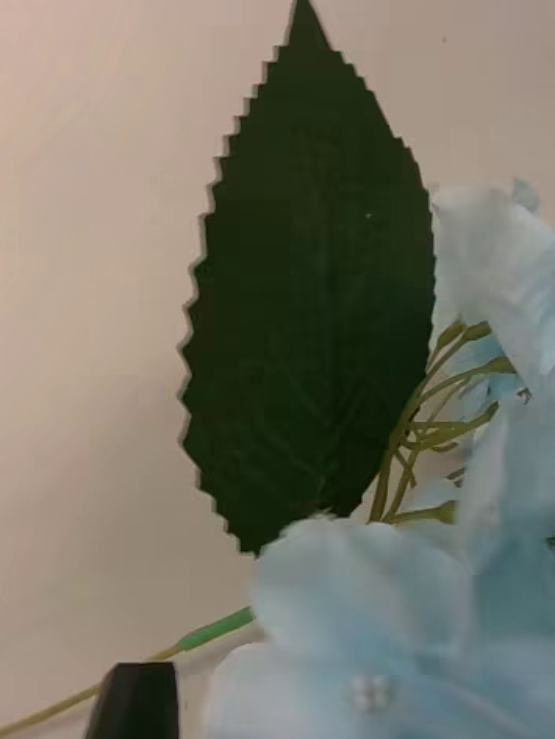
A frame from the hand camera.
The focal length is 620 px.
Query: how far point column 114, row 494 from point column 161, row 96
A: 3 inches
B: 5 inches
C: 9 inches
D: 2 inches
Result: B
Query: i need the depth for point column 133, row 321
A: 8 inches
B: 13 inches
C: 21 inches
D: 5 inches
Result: A
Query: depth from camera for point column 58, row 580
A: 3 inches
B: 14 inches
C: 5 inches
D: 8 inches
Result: D
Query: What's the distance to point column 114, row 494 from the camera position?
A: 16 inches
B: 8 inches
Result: B
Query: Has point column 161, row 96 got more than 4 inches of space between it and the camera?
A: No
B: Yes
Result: B
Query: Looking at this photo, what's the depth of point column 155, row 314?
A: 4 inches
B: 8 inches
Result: B
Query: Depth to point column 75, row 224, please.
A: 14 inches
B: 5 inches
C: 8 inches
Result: C
